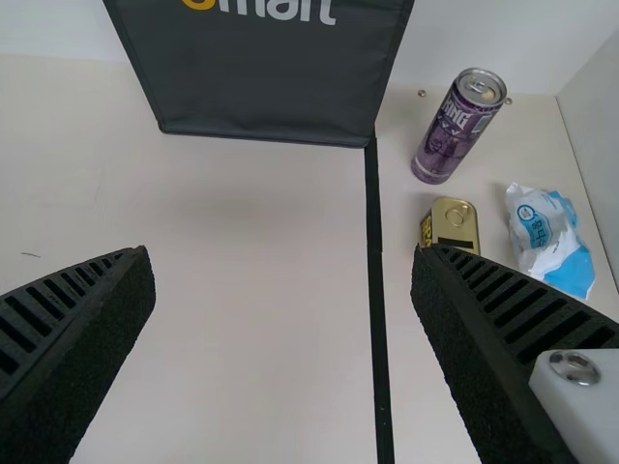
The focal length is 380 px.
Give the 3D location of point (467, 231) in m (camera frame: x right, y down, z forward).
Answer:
(0.185, 0.000, 0.445)

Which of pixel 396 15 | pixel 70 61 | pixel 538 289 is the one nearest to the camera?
pixel 538 289

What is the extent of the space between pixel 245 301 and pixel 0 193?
1.114 feet

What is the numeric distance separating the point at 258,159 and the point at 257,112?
6.2 cm

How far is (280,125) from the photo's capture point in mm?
512

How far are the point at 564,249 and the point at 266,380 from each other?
1.182 feet

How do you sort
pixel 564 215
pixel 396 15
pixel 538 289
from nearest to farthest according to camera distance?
pixel 538 289
pixel 396 15
pixel 564 215

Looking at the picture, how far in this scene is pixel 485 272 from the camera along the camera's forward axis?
95 mm

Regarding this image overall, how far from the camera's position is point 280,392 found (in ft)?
1.30

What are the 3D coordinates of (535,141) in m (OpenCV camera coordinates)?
(0.343, -0.137, 0.574)

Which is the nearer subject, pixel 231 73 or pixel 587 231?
pixel 231 73

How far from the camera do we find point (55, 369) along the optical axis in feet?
0.22

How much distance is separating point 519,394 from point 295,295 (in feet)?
1.27

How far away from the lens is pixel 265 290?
0.44 m

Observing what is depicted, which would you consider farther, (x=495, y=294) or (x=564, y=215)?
(x=564, y=215)

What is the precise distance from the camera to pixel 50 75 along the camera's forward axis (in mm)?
556

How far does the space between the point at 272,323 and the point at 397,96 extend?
397mm

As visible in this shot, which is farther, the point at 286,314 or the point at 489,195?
the point at 489,195

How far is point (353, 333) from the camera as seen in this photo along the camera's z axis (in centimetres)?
42.9

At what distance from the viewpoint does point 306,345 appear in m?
0.42

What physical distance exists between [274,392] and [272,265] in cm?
14.2

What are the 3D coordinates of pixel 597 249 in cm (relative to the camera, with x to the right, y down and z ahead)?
(38.4, 2.4, 50.2)

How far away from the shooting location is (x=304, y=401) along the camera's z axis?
0.40m
